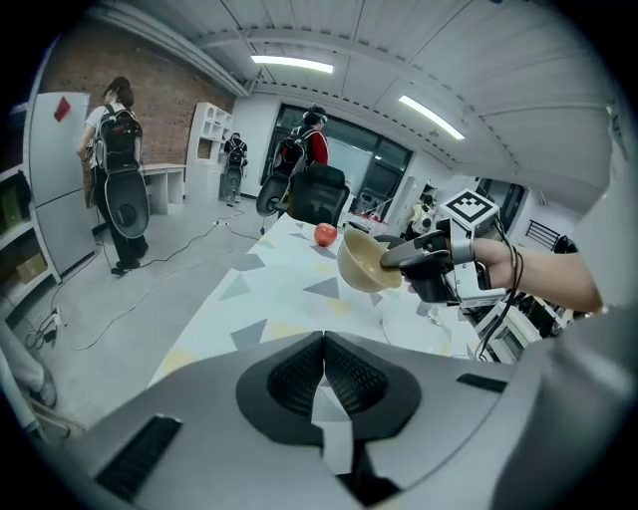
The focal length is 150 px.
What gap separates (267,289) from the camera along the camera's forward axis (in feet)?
0.875

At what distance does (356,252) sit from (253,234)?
2.077 metres

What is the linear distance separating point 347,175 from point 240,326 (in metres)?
4.052

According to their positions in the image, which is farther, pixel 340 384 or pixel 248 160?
pixel 248 160

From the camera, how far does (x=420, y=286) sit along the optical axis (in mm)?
208

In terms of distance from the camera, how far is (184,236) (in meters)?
1.451

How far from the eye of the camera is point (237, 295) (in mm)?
229

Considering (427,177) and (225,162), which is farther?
(427,177)

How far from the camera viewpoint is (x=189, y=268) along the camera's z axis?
3.708ft

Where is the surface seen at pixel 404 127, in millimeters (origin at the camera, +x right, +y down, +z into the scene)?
(1944, -3053, 2625)

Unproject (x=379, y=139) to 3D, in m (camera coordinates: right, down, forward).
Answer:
(1.452, -2.964, 3.089)

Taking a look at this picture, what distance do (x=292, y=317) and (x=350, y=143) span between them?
4221mm

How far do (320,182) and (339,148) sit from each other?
293.9cm

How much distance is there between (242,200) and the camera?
10.586ft

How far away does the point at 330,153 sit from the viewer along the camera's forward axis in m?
3.309

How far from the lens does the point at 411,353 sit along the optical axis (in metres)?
0.065

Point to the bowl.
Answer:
(363, 263)

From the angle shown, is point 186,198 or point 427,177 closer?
point 186,198
